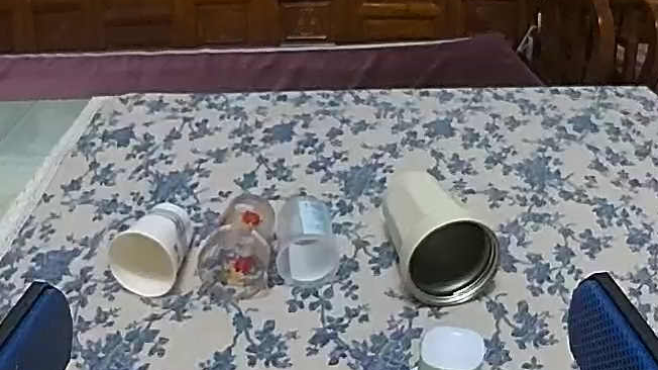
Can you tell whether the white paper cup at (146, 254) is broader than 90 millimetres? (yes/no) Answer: no
